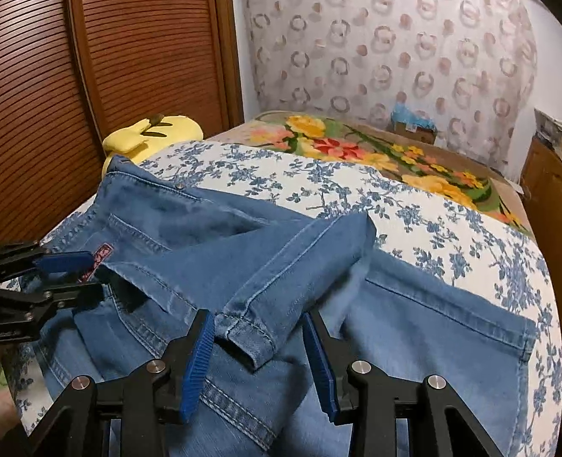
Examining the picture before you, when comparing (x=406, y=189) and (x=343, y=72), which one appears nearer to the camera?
(x=406, y=189)

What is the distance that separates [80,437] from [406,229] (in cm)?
31.8

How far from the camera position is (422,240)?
268 millimetres

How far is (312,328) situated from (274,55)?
2251mm

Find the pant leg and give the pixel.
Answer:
(260, 267)

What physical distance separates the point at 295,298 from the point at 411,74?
6.599ft

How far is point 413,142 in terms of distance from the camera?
1211 millimetres

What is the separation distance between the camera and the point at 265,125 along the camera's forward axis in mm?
1230

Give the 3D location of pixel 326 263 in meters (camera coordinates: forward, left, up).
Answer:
(0.161, -0.028, -0.021)

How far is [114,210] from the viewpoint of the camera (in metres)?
0.239

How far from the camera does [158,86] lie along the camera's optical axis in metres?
0.844

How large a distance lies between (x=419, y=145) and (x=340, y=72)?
93.9 centimetres

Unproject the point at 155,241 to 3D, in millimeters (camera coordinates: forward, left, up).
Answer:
(217, 111, -10)

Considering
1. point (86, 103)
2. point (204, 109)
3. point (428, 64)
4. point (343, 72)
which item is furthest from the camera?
point (343, 72)

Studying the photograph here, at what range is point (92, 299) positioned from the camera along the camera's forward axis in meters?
0.156

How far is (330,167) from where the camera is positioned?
37.3cm

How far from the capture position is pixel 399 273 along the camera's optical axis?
0.200 m

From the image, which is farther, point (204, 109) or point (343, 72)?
point (343, 72)
